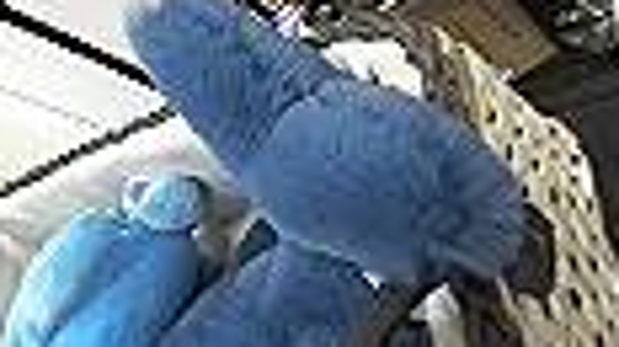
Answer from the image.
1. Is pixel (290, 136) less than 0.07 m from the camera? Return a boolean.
False
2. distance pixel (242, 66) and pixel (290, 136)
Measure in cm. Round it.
2 cm.
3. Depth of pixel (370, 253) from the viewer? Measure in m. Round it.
0.12 m.
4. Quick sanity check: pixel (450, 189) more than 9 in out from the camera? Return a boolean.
False
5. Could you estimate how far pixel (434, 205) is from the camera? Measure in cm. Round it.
11 cm.
